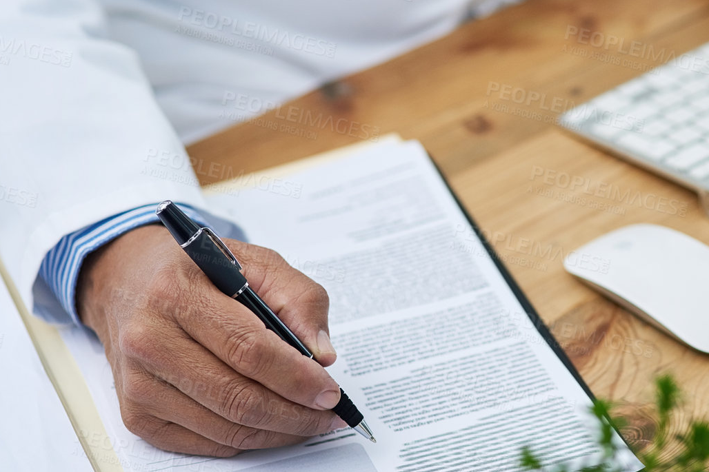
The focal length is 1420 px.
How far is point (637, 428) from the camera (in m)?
0.69
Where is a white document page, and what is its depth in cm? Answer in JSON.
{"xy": [390, 366], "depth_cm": 71.5}
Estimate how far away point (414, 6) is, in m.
1.07
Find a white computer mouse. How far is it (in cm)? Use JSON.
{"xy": [676, 285], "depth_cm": 74.5}
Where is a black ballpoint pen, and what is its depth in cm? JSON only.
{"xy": [241, 290], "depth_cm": 67.4}
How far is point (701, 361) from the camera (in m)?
0.72
